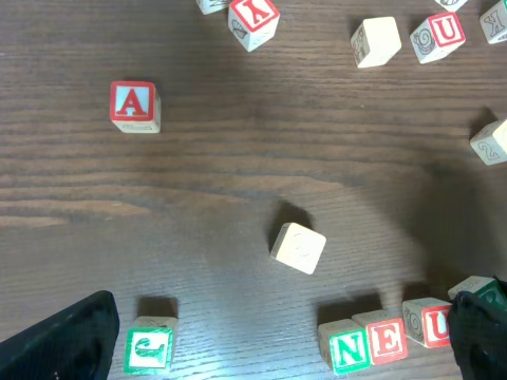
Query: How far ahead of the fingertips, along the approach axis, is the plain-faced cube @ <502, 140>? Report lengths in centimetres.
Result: About 21.8 centimetres, forward only.
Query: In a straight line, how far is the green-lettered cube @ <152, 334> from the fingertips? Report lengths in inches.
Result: It measures 6.7 inches.
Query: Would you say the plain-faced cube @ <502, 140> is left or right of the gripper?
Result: Hmm, right.
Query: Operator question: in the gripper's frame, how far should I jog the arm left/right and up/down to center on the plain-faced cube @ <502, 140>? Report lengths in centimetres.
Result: You'd move 19.6 centimetres right and 2.0 centimetres down.
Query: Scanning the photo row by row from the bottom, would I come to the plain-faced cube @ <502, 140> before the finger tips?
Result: No.
